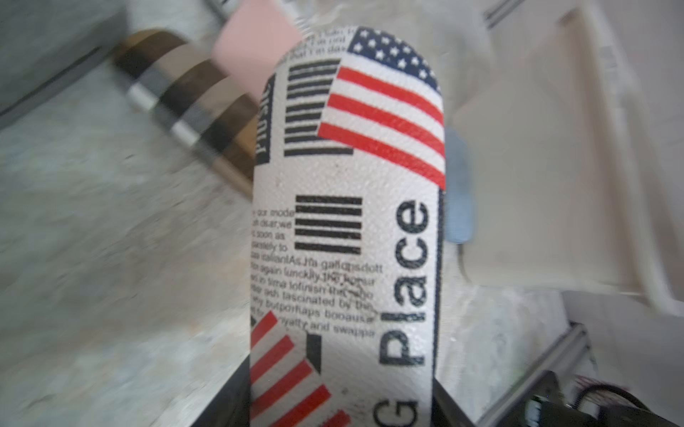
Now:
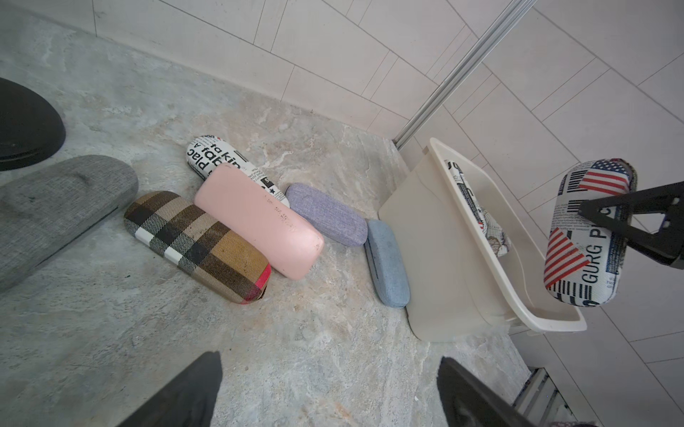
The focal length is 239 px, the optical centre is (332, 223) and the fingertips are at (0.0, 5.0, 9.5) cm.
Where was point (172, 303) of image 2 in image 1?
[190, 201]
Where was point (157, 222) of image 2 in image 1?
[159, 79]
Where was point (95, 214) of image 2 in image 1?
[63, 50]
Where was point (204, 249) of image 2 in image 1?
[228, 132]
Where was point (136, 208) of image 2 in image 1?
[127, 51]
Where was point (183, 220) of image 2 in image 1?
[196, 82]
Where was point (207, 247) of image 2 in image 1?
[232, 130]
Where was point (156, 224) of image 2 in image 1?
[158, 83]
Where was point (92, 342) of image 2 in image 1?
[93, 235]
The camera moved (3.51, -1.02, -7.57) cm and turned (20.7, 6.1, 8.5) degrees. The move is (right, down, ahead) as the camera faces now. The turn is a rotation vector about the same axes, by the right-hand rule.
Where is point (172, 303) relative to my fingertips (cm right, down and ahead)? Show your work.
Match in image 1: (190, 201)
Lens distortion: small
Without the rotation = (190, 201) rotated by (-20.7, -6.1, -8.5) degrees = (149, 317)
Parallax in x = 149 - 172 = -23 px
Pixels from centre = 149 - 332 = -183 px
Depth = (focal length × move right - pixels from centre × move ahead) / parallax = (239 × 3.51 - (-183) × (-7.57)) / (-23) = (838.89 - 1385.31) / (-23) = -546.42 / (-23) = 23.8 cm
Right of the camera ≈ -16.0 cm
Down from the camera ≈ 7.4 cm
From the fingertips = (right, down, depth) - fingertips = (-16.0, 7.4, 23.8) - (0.0, 5.0, 9.5) = (-16.0, 2.4, 14.3) cm
Between the fingers? no
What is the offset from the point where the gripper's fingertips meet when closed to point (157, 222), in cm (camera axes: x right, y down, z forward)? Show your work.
Match in image 1: (159, 79)
Lens distortion: small
Without the rotation = (159, 79) rotated by (-20.7, -6.1, -8.5) degrees = (129, 198)
Parallax in x = 129 - 157 = -28 px
Pixels from centre = 129 - 332 = -203 px
Depth = (focal length × move right - pixels from centre × move ahead) / parallax = (239 × 3.51 - (-203) × (-7.57)) / (-28) = (838.89 - 1536.71) / (-28) = -697.82 / (-28) = 24.9 cm
Right of the camera = (x - centre x) × depth / focal length = (157 - 332) × 24.9 / 239 = -18.2 cm
Down from the camera = (y - centre y) × depth / focal length = (222 - 223) × 24.9 / 239 = -0.1 cm
From the fingertips = (right, down, depth) - fingertips = (-18.2, -0.1, 24.9) - (0.0, 5.0, 9.5) = (-18.2, -5.1, 15.4) cm
Between the fingers? no
